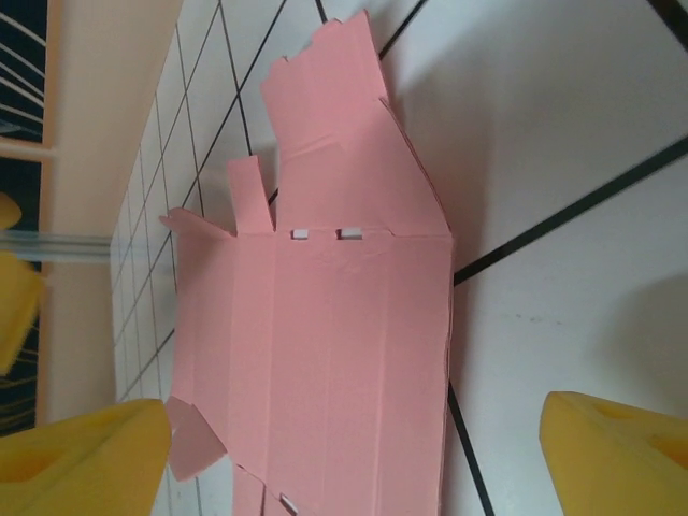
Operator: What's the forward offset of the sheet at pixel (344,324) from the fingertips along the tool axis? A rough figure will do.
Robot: It's 9 cm.
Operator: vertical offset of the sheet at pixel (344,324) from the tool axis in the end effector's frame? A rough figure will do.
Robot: It's 4 cm down.
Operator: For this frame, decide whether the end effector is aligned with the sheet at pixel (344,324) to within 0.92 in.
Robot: no
